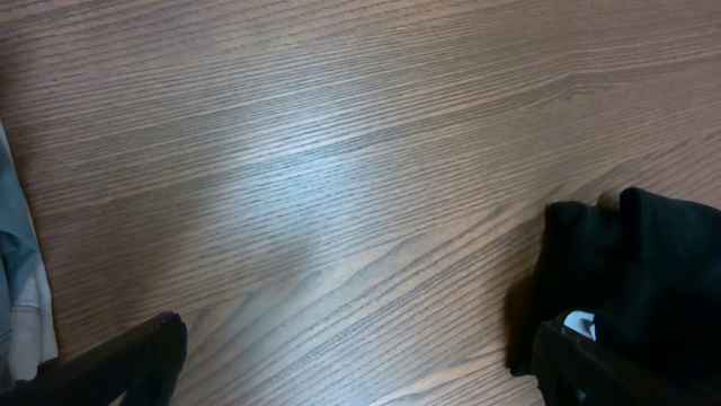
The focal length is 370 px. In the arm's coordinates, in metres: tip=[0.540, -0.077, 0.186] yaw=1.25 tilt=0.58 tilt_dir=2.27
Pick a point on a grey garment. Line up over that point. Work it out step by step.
Grey garment: pixel (18, 243)
Where the gripper would land: (278, 255)
Error right in the image: about -0.141 m
Error up in the image: about 0.015 m
Image right, in the arm's axes = (cos(yaw), sin(yaw)) = (cos(1.25), sin(1.25)) = (0.315, 0.949)
Image up, in the arm's axes = (-sin(yaw), cos(yaw)) = (-0.949, 0.315)
Move = error right * image right + error up * image up = -0.141 * (0.315, 0.949) + 0.015 * (-0.949, 0.315) = (-0.059, -0.129) m
New position = tip + move = (0.540, -0.077) + (-0.059, -0.129) = (0.481, -0.206) m
Distance to move = sqrt((-0.059)^2 + (-0.129)^2) = 0.142 m
Lined up before moving (within 0.02 m)? 0.142 >= 0.02, so no
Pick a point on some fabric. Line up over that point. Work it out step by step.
Fabric: pixel (629, 266)
Where the gripper would land: (278, 255)
Error right in the image: about 0.304 m
Error up in the image: about -0.014 m
Image right, in the arm's axes = (cos(yaw), sin(yaw)) = (cos(1.25), sin(1.25)) = (0.315, 0.949)
Image up, in the arm's axes = (-sin(yaw), cos(yaw)) = (-0.949, 0.315)
Move = error right * image right + error up * image up = 0.304 * (0.315, 0.949) + (-0.014) * (-0.949, 0.315) = (0.109, 0.284) m
New position = tip + move = (0.540, -0.077) + (0.109, 0.284) = (0.649, 0.207) m
Distance to move = sqrt(0.109^2 + 0.284^2) = 0.304 m
Lined up before moving (within 0.02 m)? 0.304 >= 0.02, so no
